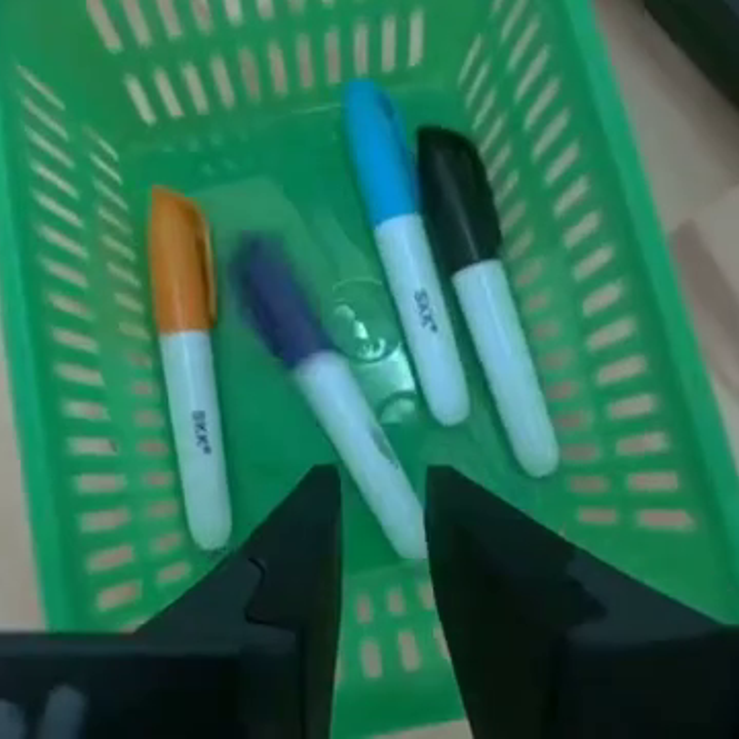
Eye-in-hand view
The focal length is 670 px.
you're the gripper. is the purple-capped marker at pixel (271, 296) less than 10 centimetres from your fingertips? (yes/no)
yes
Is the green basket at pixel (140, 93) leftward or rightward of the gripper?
left
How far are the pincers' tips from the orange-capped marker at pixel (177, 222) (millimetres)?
90 millimetres
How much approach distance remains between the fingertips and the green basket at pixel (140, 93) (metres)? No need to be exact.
0.08 metres
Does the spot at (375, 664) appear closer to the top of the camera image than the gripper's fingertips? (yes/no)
no
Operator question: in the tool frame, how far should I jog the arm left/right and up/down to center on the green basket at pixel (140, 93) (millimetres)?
54 millimetres to the left, 62 millimetres up
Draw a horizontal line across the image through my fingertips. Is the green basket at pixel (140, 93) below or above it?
above
